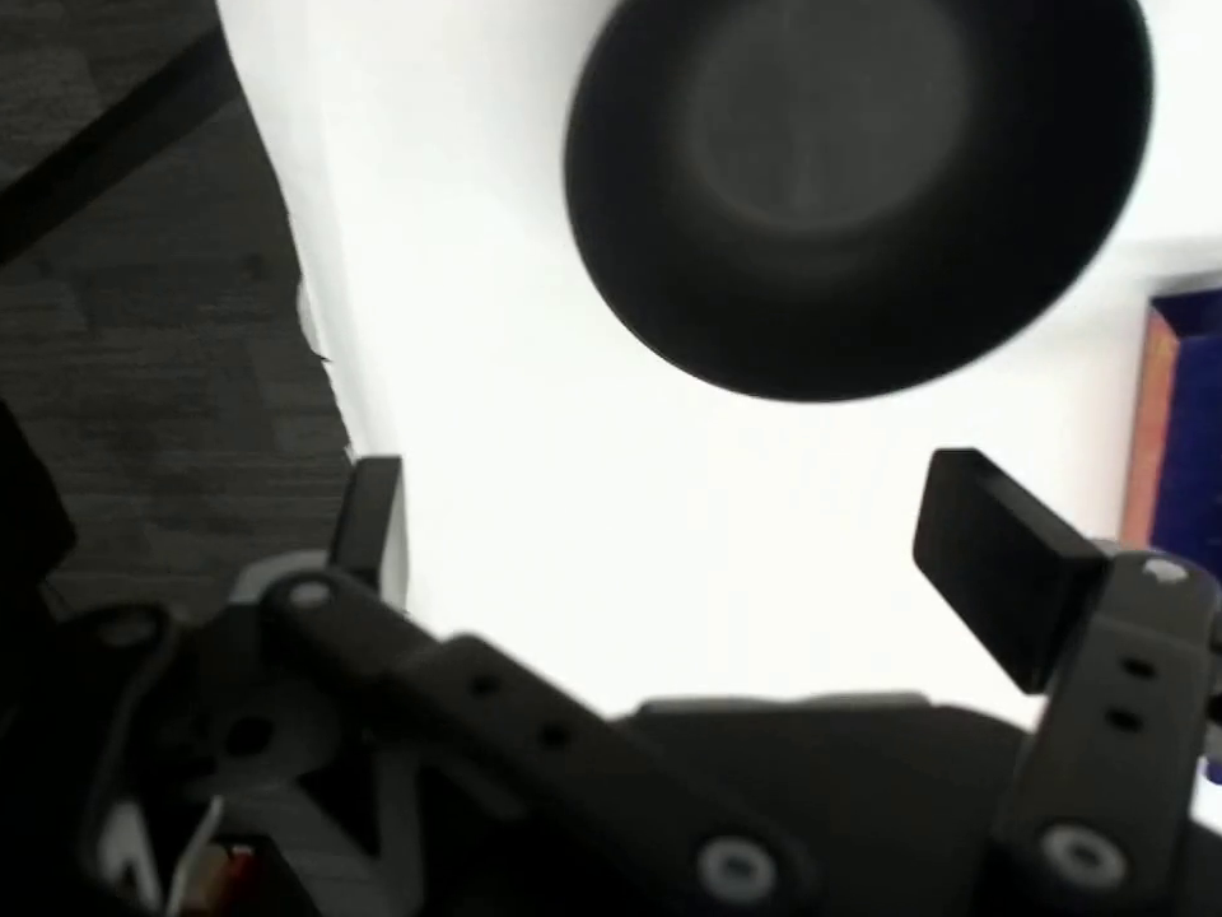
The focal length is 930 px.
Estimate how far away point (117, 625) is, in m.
0.105
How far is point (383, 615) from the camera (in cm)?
10.5
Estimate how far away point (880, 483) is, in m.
0.410
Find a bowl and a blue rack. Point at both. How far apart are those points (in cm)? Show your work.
Bowl: at (830, 305), depth ≈ 34.7 cm
Blue rack: at (1217, 433), depth ≈ 33.2 cm
Gap across the image ≈ 14.1 cm
Depth gap = 34.7 − 33.2 = 1.5 cm
Distance = √(gap across the image² + depth gap²) = √(14.1² + 1.5²) = 14.2 cm
